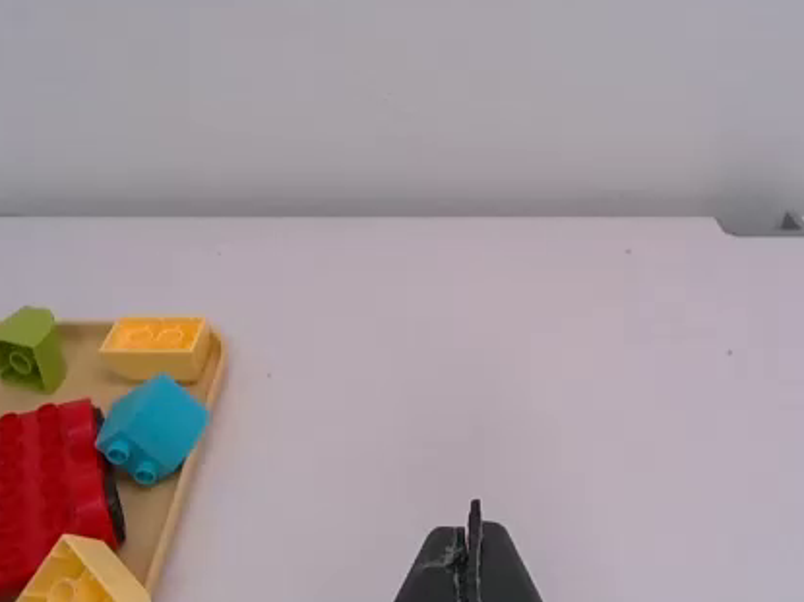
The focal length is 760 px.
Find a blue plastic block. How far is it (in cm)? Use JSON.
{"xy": [152, 430], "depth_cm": 33.1}
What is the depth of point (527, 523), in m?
0.331
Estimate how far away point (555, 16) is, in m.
0.520
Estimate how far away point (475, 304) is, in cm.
47.2
